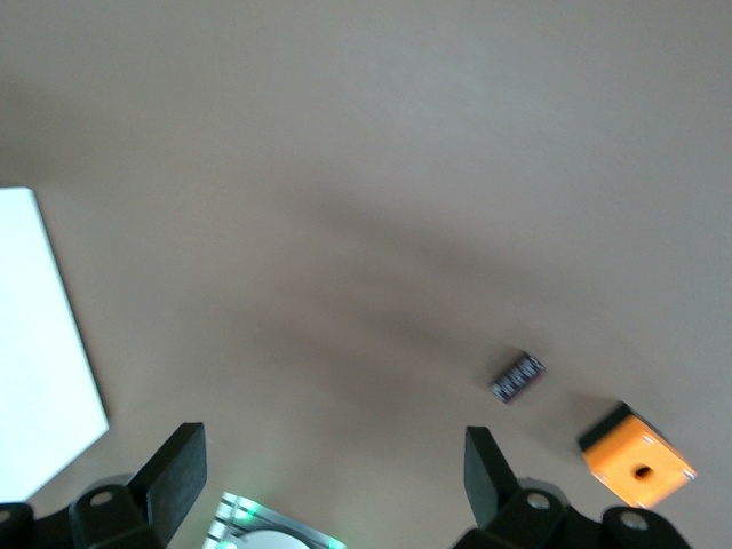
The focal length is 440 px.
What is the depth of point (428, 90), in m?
0.465
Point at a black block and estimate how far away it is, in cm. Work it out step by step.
Location: (518, 375)
Edges: (498, 396), (536, 358)
Apparent size = sqrt((536 - 498)^2 + (396 - 358)^2) = 54 px
True size ≈ 6.3 cm
Depth = focal length * true size / apparent size = 440 * 6.3 / 54 = 51.3 cm
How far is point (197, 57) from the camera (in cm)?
48.9
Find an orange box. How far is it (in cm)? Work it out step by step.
Location: (636, 455)
Edges: (608, 487), (660, 434)
Apparent size = sqrt((660 - 608)^2 + (487 - 434)^2) = 74 px
True size ≈ 8.2 cm
Depth = focal length * true size / apparent size = 440 * 8.2 / 74 = 48.8 cm
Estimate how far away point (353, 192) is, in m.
0.506
